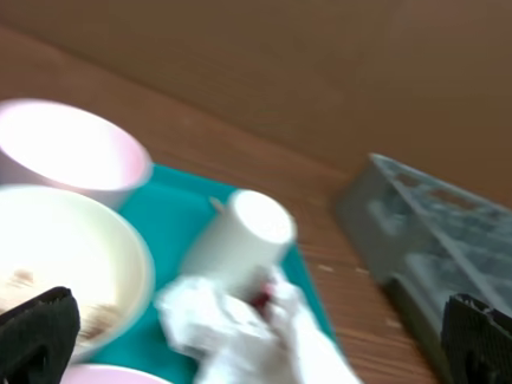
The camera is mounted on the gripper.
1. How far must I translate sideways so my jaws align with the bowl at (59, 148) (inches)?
left by 7
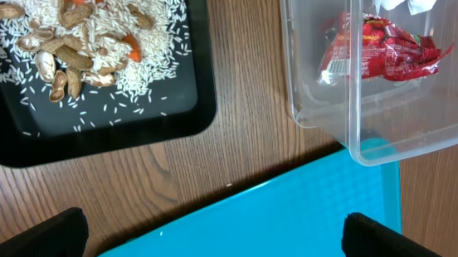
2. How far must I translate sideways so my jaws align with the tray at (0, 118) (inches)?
left by 7
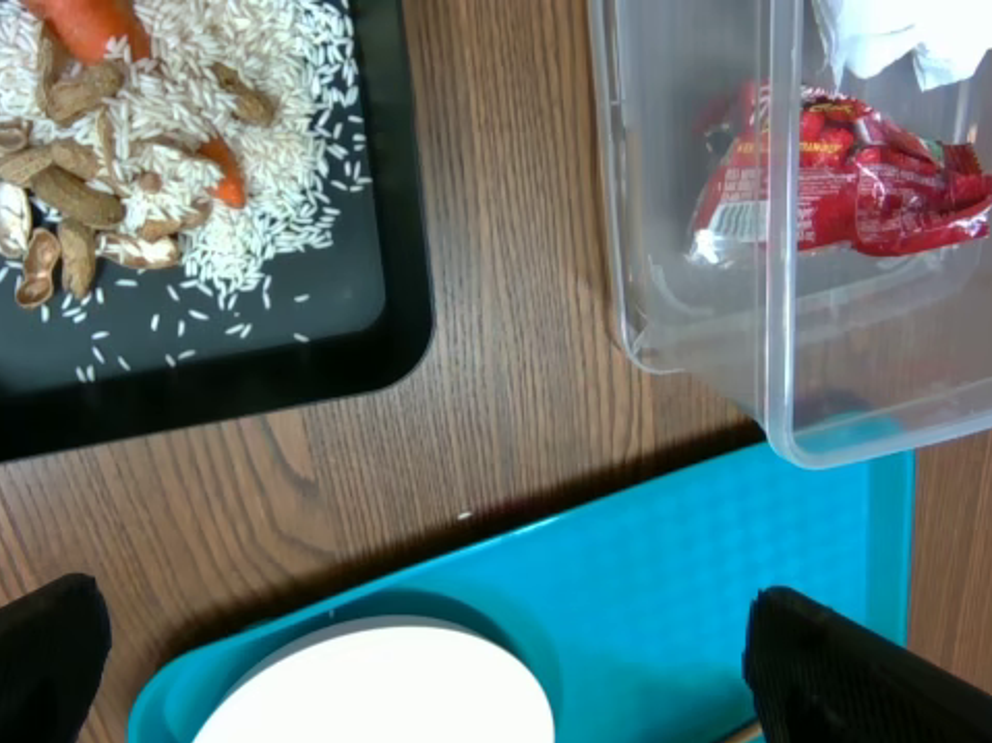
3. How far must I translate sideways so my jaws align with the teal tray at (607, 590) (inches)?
right by 4
